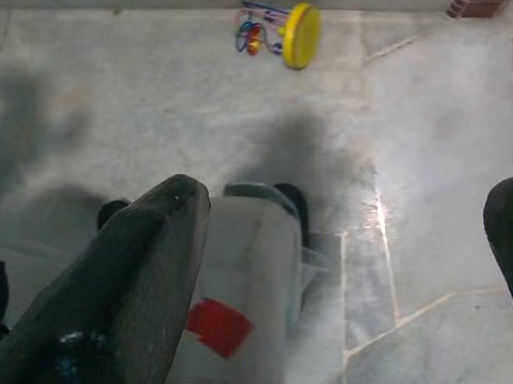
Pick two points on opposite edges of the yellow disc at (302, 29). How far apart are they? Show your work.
True size ≈ 8.6 cm
Edge pixels: (296, 68), (307, 3)
Apparent size = √((307 - 296)² + (68 - 3)²) = 66 px
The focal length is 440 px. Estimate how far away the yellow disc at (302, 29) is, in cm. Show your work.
Distance from the camera = focal length × true size / apparent size = 440 × 8.6 / 66 = 57.3 cm
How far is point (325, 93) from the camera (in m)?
0.639
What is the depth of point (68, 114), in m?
0.667
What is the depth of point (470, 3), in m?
0.583
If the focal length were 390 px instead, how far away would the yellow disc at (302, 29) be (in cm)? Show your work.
Distance from the camera = focal length × true size / apparent size = 390 × 8.6 / 66 = 50.8 cm
